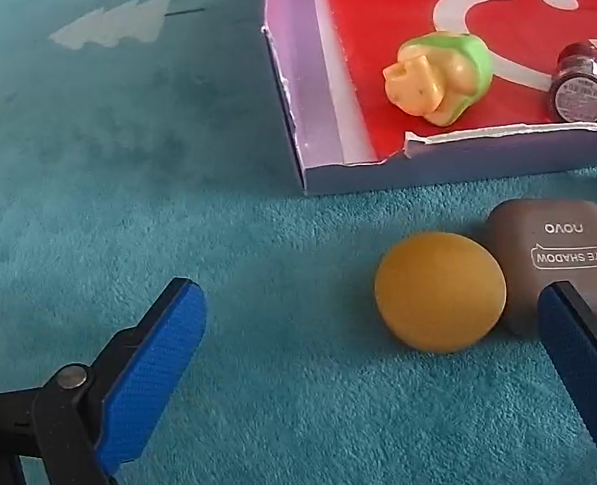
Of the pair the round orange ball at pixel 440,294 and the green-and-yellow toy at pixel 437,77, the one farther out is the green-and-yellow toy.
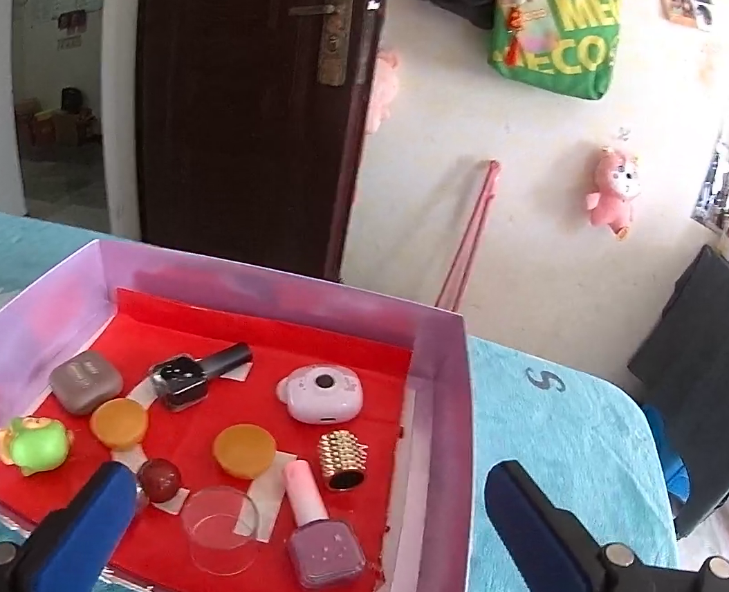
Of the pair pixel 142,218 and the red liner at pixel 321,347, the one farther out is pixel 142,218.
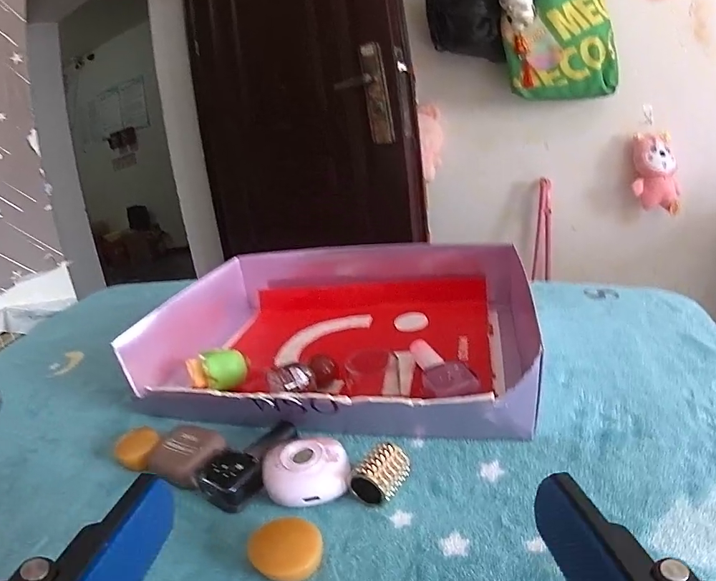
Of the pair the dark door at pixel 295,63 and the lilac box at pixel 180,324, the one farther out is the dark door.
